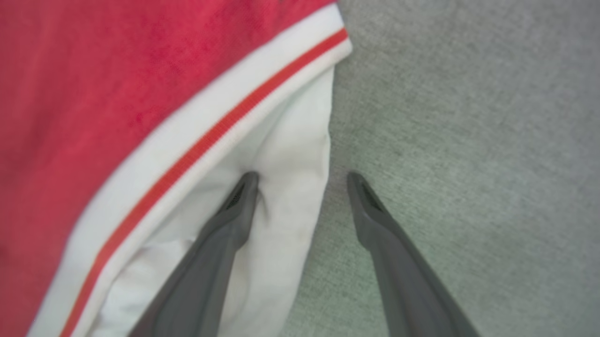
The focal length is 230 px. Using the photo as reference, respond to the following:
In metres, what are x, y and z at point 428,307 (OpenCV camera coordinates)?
(0.031, 0.034, 0.054)

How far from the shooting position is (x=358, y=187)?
0.299 feet

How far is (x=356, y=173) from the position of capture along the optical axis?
9.8 centimetres

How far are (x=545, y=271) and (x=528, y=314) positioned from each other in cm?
2.5

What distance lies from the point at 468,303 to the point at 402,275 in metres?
0.081

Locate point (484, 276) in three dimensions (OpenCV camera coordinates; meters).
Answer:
(0.089, 0.053, 0.105)

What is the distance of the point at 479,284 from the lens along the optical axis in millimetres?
106

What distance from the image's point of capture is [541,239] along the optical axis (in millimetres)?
100

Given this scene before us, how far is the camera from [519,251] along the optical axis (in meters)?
0.102

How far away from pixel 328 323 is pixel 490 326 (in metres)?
0.082

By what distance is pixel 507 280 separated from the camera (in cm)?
10.5

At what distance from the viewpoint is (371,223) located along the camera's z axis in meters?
0.077

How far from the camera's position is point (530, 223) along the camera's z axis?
0.322 feet

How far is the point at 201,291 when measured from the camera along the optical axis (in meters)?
0.063

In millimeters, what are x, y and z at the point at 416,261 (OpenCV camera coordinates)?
(33, 27, 64)
